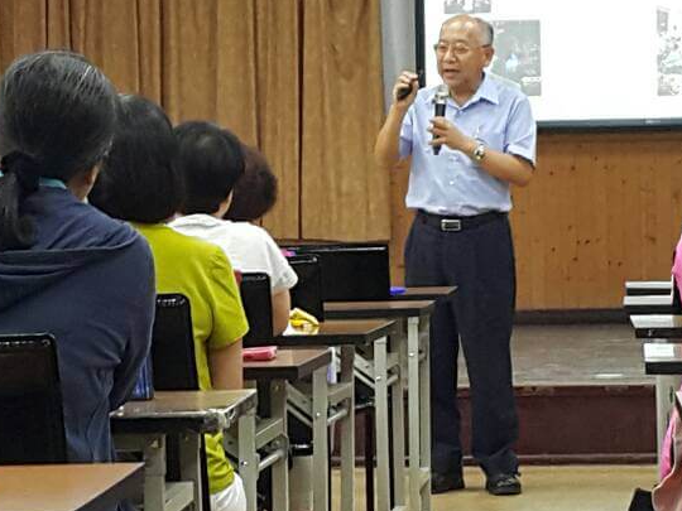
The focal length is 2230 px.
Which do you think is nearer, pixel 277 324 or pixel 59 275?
pixel 59 275

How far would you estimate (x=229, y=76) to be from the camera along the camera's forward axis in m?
11.1

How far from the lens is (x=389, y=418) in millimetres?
6264

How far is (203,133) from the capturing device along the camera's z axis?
5213mm

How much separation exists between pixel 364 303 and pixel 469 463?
65.4 inches

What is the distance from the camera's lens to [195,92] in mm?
11187

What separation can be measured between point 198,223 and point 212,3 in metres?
6.20

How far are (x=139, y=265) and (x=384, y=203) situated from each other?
7.90 meters

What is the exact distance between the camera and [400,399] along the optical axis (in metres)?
6.18

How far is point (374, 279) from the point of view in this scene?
6466 mm

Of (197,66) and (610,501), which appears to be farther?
(197,66)

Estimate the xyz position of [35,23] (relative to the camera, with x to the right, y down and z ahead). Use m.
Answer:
(-1.54, -1.18, 11.22)

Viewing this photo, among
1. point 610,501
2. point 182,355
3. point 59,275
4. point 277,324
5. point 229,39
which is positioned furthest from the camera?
point 229,39

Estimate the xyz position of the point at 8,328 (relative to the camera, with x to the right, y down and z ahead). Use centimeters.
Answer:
(-49, 11, 328)

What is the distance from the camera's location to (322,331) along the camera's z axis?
5331mm

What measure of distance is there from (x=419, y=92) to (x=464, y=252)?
610mm

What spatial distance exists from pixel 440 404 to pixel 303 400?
8.05 ft

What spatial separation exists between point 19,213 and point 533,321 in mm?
7948

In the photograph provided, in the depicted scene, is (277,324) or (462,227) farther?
(462,227)

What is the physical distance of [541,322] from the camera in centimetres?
1107

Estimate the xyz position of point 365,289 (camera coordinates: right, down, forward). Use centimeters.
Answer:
(7, 10, 647)

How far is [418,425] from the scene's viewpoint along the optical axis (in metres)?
6.32

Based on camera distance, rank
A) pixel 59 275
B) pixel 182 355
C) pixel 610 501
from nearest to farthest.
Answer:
pixel 59 275 < pixel 182 355 < pixel 610 501
